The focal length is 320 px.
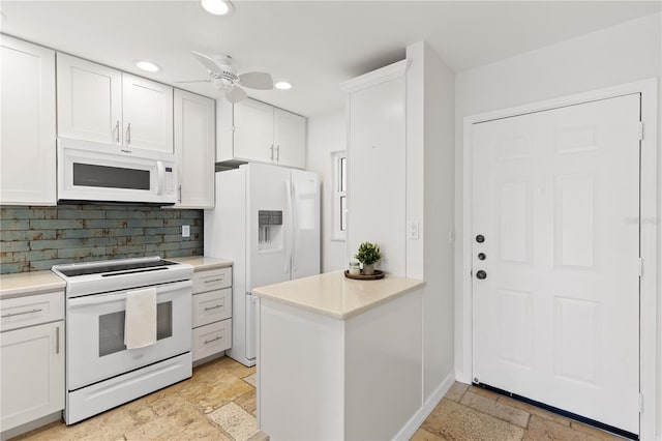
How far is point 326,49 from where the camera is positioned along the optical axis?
2.25 metres

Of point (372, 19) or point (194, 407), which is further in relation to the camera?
point (194, 407)

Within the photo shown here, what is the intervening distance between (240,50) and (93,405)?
8.72 feet

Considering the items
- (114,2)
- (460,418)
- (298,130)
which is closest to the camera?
(114,2)

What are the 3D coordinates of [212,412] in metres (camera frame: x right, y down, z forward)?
(-0.82, 1.34, 2.20)

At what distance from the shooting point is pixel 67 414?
2047 millimetres

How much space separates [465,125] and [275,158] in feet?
6.50

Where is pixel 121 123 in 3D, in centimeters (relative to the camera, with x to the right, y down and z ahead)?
(-173, -80, 260)

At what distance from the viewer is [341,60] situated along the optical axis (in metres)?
2.41

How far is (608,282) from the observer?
77.9 inches

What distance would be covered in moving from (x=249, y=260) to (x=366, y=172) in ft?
4.42

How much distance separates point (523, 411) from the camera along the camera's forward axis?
2.19 m

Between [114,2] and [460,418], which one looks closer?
[114,2]

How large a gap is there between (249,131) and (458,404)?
119 inches

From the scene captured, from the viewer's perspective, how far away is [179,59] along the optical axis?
95.1 inches

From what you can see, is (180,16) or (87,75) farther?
(87,75)

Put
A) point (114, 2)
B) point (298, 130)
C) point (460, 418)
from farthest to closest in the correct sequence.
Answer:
point (298, 130) → point (460, 418) → point (114, 2)

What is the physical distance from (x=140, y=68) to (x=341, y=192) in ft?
7.18

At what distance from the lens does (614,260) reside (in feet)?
6.43

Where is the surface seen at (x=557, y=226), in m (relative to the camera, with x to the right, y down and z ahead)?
(1.54, 0.04, 2.16)

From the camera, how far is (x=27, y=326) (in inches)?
76.5

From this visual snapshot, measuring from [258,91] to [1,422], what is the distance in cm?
300

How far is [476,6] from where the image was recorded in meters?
1.78
